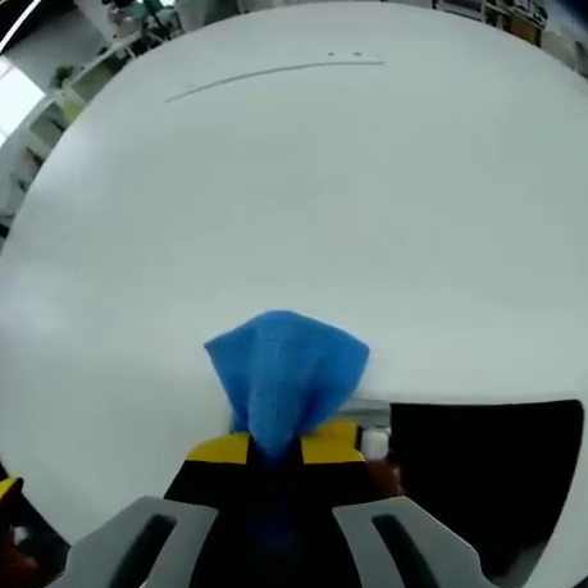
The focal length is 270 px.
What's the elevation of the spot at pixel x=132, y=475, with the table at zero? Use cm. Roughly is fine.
It's 0 cm up.

